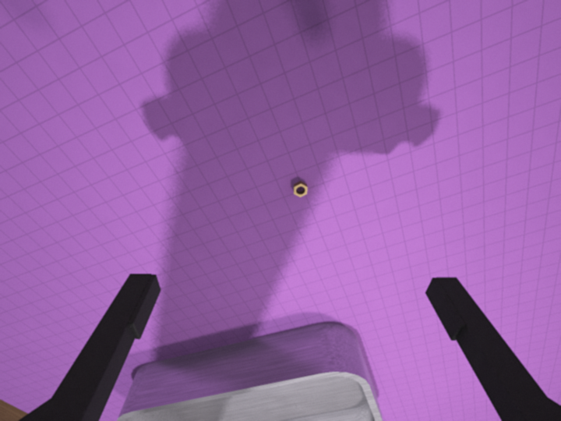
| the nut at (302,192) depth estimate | 20.7 cm |
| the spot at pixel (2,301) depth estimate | 26.7 cm |
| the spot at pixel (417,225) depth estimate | 22.8 cm |
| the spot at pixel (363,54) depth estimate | 16.2 cm |
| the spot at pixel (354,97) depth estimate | 17.5 cm |
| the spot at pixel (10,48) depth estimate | 15.8 cm |
